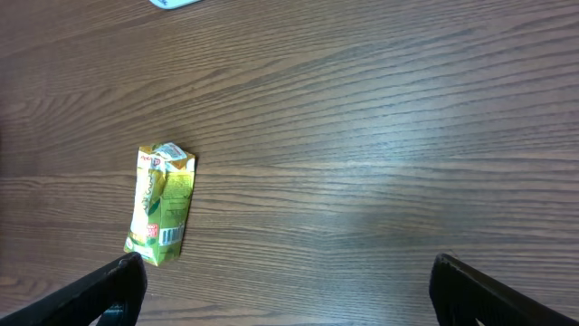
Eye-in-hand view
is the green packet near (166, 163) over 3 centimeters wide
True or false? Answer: True.
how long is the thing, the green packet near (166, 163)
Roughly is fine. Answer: ~0.14 meters.
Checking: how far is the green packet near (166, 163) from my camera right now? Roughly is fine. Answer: ~0.33 meters.
